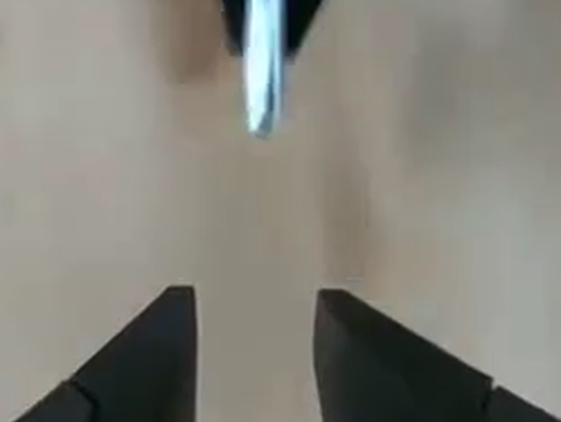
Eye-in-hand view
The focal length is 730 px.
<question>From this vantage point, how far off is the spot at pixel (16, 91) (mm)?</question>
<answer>Roughly 158 mm</answer>
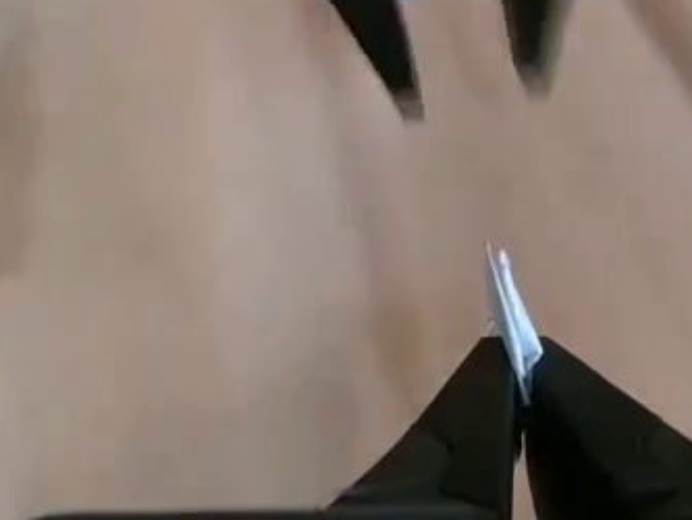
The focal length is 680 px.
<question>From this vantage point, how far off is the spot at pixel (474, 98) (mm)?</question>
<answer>Roughly 188 mm</answer>
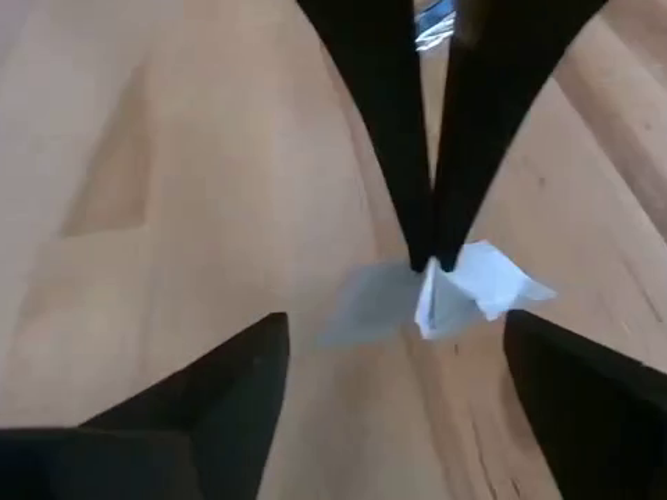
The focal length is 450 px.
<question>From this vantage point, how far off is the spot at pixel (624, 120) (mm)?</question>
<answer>Roughly 183 mm</answer>
